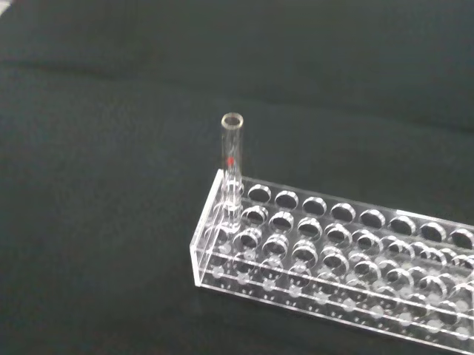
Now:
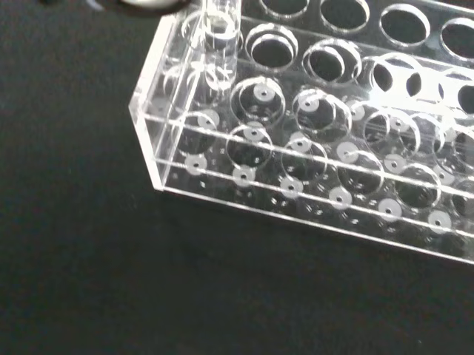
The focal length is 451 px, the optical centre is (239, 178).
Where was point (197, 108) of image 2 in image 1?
[219, 243]
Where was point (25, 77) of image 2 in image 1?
[130, 225]
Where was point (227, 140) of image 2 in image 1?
[233, 260]
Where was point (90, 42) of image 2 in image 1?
[164, 206]
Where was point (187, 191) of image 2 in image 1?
[213, 286]
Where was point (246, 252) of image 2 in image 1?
[244, 320]
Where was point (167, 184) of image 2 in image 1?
[202, 282]
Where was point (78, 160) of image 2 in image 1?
[156, 269]
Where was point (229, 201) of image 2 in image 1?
[235, 292]
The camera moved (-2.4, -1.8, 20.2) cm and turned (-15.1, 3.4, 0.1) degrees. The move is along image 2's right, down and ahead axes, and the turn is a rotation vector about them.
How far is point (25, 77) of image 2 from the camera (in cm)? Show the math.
Match in image 1: (130, 225)
Lens distortion: small
Corrected for the turn = (130, 225) rotated by (15.1, -3.4, -0.1) degrees = (100, 105)
Parallax in x = 100 − 25 = 75 px
Pixels from centre = 100 − 239 = -139 px
Depth = (focal length × move right − pixels from centre × move ahead) ÷ parallax = (451 × (-2.4) − (-139) × 20.2) ÷ 75 = (-1082.4 − (-2807.8)) ÷ 75 = 1725.4 ÷ 75 = 23.0 cm
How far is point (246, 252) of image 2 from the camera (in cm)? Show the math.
Match in image 1: (244, 320)
Lens distortion: small
Corrected for the turn = (244, 320) rotated by (15.1, -3.4, -0.1) degrees = (218, 197)
Parallax in y = 197 − 252 = -55 px
Pixels from centre = 197 − 178 = 19 px
Depth = (focal length × move down − pixels from centre × move ahead) ÷ parallax = (451 × (-1.8) − 19 × 20.2) ÷ (-55) = (-811.8 − 383.8) ÷ (-55) = -1195.6 ÷ (-55) = 21.7 cm
